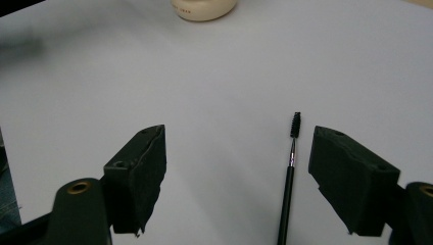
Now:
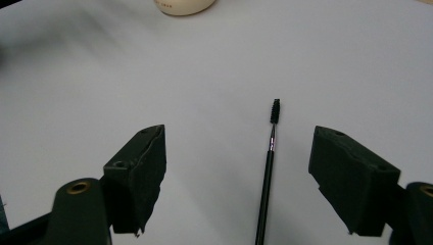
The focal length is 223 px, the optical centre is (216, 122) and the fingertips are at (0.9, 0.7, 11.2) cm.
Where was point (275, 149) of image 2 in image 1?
[295, 165]
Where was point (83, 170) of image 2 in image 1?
[92, 172]
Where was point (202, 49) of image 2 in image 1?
[220, 56]
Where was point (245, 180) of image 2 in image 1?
[255, 188]
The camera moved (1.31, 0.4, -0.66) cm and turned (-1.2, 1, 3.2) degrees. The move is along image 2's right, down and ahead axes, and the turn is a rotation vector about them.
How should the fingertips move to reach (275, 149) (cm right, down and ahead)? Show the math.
In image 1: (295, 165)
Lens distortion: small
Corrected for the turn = (295, 165) rotated by (1.2, -1, -3.2) degrees = (292, 156)
Disparity in x = 292 - 275 = 17 px
Pixels from centre = 292 - 216 = 76 px
Depth = (focal length * move right - pixels from centre * move ahead) / disparity = (223 * 1.31 - 76 * (-0.66)) / 17 = (292.13 - (-50.16)) / 17 = 342.29 / 17 = 20.1 cm
Right of the camera = (x - centre x) * depth / focal length = (275 - 216) * 20.1 / 223 = 5.3 cm
Down from the camera = (y - centre y) * depth / focal length = (149 - 122) * 20.1 / 223 = 2.4 cm
Offset = (right, down, depth) - fingertips = (5.3, 2.4, 20.1) - (0.9, 0.7, 11.2) = (4.4, 1.7, 8.9) cm
Between the fingers? no
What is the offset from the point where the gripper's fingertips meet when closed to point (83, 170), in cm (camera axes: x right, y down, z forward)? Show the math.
In image 1: (92, 172)
Lens distortion: small
Corrected for the turn = (92, 172) rotated by (1.2, -1, -3.2) degrees = (90, 175)
Disparity in x = 90 - 83 = 7 px, too small to triangulate
Depth ~ 20.7 cm
Right of the camera ~ -12.5 cm
Down from the camera ~ 4.6 cm
Offset = (right, down, depth) - fingertips = (-12.5, 4.6, 20.7) - (0.9, 0.7, 11.2) = (-13.4, 3.9, 9.5) cm
Between the fingers? no
